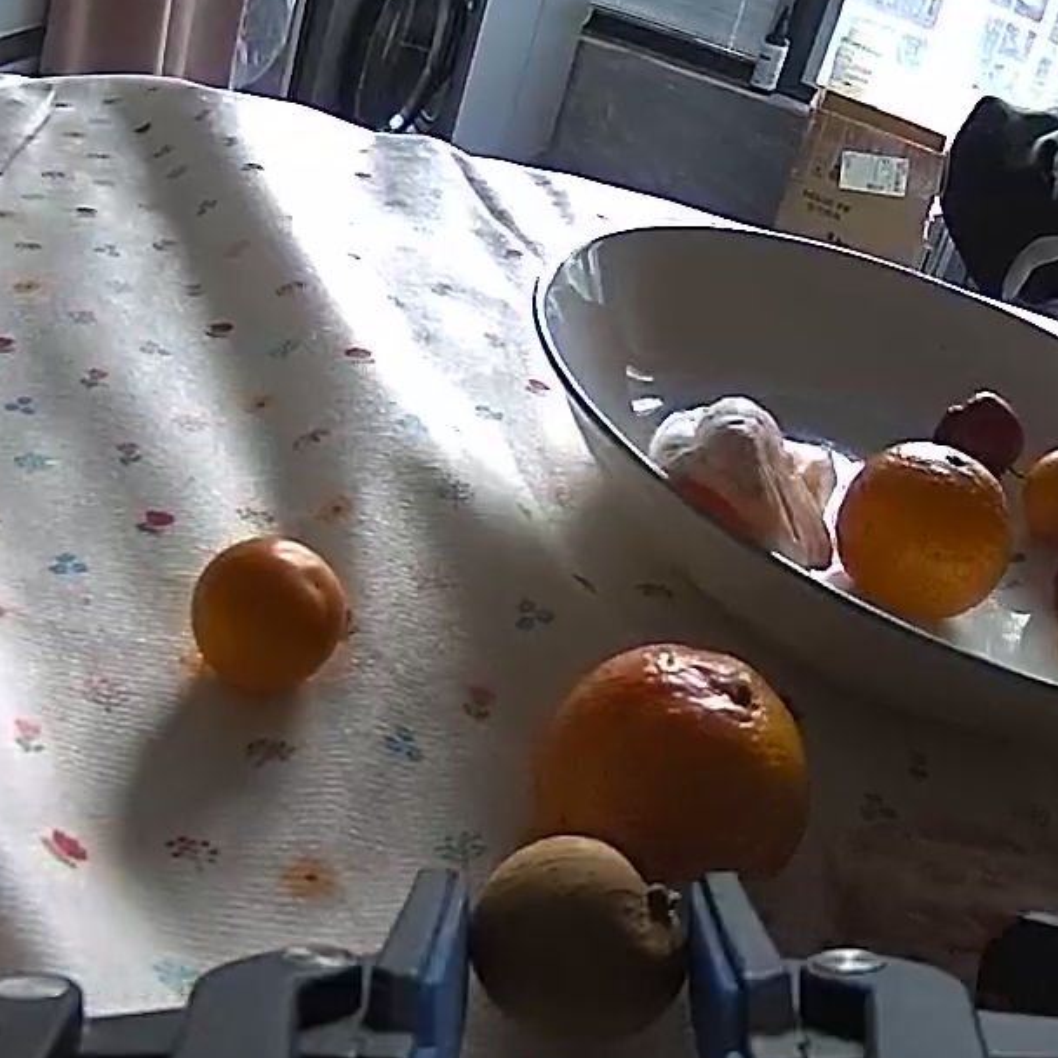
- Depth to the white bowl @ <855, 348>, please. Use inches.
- 14.2 in.
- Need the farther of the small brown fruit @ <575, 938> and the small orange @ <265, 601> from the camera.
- The small orange.
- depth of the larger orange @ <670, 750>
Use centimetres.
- 17.7 cm.
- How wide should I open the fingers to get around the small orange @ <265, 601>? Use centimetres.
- 2.5 cm.
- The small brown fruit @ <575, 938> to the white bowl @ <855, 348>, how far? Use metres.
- 0.263 m.
